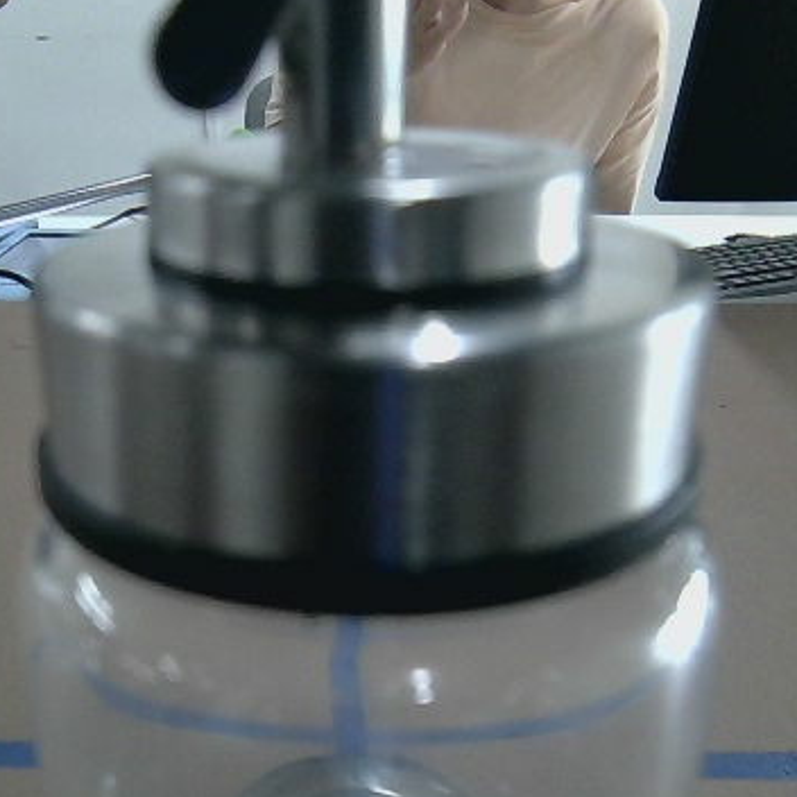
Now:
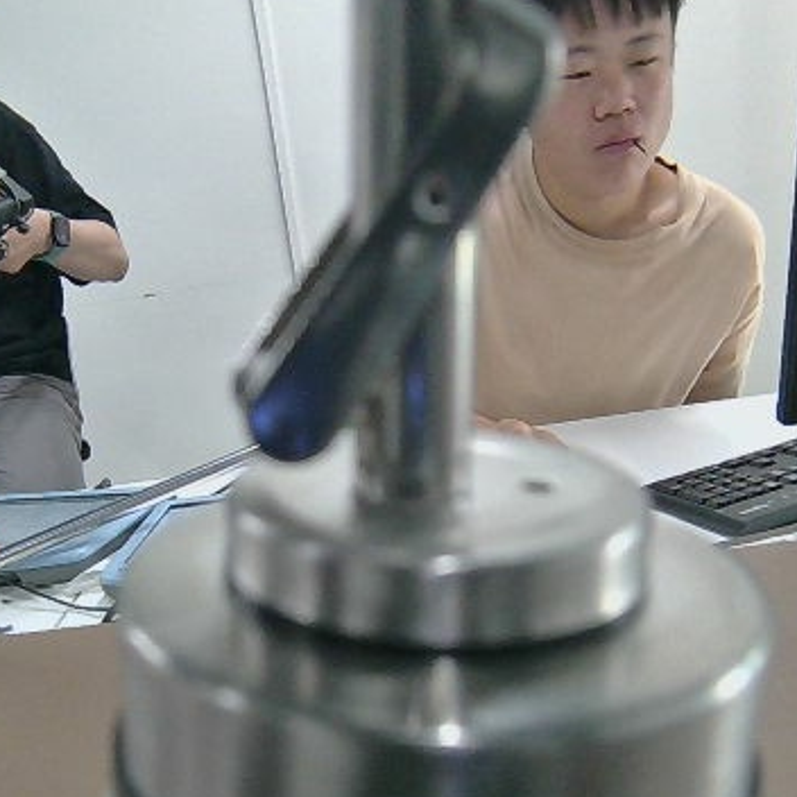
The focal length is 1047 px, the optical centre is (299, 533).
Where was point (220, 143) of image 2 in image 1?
out of view
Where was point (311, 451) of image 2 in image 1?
moved
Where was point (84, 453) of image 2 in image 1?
out of view
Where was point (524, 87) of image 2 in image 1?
out of view
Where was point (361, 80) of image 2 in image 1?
out of view
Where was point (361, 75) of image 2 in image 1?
out of view
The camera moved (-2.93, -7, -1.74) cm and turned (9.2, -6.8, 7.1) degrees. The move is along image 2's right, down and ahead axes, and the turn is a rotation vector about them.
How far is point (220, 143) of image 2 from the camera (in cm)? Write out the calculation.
Same point in image 1: out of view, so can't triangulate
Estimated depth ≈ 236.3 cm
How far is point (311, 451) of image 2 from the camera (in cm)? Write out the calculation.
Same point in image 1: it moved, so can't triangulate
Estimated depth ≈ 17.8 cm
